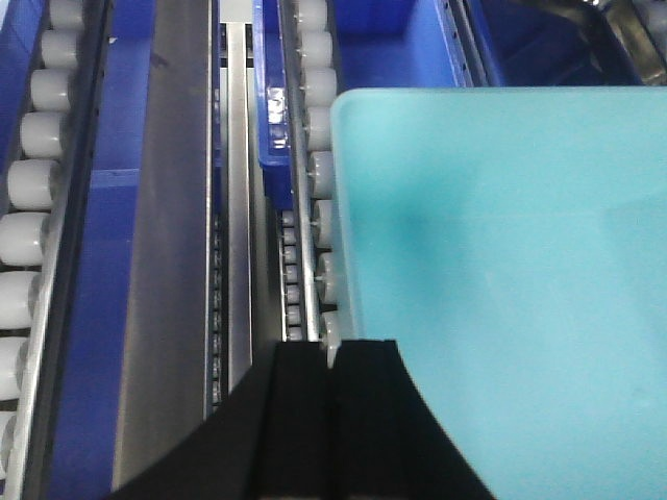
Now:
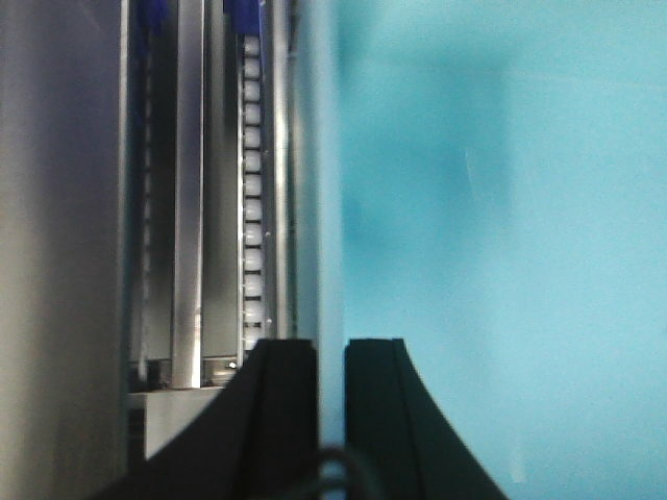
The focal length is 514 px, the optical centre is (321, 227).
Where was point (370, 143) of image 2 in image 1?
[397, 279]
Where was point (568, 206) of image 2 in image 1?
[548, 314]
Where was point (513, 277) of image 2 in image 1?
[515, 370]
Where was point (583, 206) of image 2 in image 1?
[560, 314]
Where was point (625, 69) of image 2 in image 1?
[571, 215]
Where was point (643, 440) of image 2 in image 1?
out of view
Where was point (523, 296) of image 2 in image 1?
[525, 384]
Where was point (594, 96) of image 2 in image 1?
[554, 235]
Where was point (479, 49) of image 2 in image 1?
[464, 211]
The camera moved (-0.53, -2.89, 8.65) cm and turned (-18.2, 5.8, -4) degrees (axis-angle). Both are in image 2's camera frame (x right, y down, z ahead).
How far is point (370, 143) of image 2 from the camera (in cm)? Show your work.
In image 1: (397, 279)
Lens distortion: small
With the camera's turn undone = (397, 279) rotated by (18.2, -5.8, 4) degrees = (347, 118)
Shift in y = 118 − 143 = -25 px
Pixels from centre = 118 − 227 = -109 px
Depth = (focal length × move down − pixels from centre × move ahead) ÷ shift = (514 × (-2.89) − (-109) × 8.65) ÷ (-25) = (-1485.46 − (-942.85)) ÷ (-25) = -542.61 ÷ (-25) = 21.7 cm
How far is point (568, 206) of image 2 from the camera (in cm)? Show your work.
In image 1: (548, 314)
Lens distortion: small
With the camera's turn undone = (548, 314) rotated by (18.2, -5.8, 4) degrees = (486, 162)
Shift in x = 486 − 568 = -82 px
Pixels from centre = 486 − 321 = 165 px
Depth = (focal length × move right − pixels from centre × move ahead) ÷ shift = (514 × (-0.53) − 165 × 8.65) ÷ (-82) = (-272.42 − 1427.25) ÷ (-82) = -1699.67 ÷ (-82) = 20.7 cm
